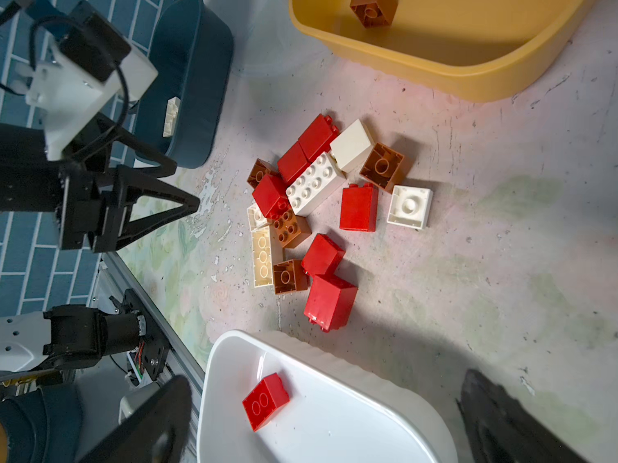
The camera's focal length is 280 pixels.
[request] If the camera image were accidentally flipped horizontally once, which side of the gripper would the red lego at (266, 398) be on, right or left?
[reply] right
[request] If a pointer landed on the brown lego at (373, 3) when it was meant for the red lego at (266, 398), which direction would correct it, left or right?
[reply] left
[request] Which side should I shove the yellow tub at (482, 28) from, left or right, so it slides out of the frame across the more distant side edge?
[reply] right
[request] A puck slides from the yellow tub at (482, 28) horizontally toward the left border of the image. Will it go over the image's central vertical line?
[reply] yes
[request] Would moving the gripper left in the camera's view bring it closer to the brown lego at (373, 3)?
[reply] no
